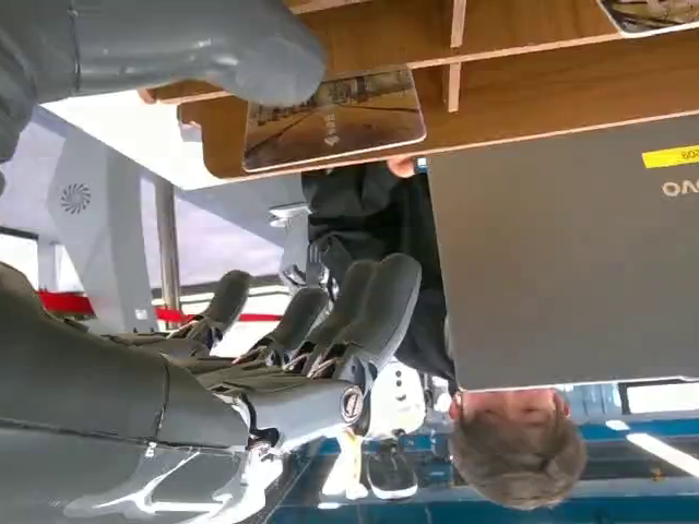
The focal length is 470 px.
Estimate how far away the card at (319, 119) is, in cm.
14.6
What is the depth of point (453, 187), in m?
0.341
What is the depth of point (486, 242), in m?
0.324
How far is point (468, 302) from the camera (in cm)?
31.4
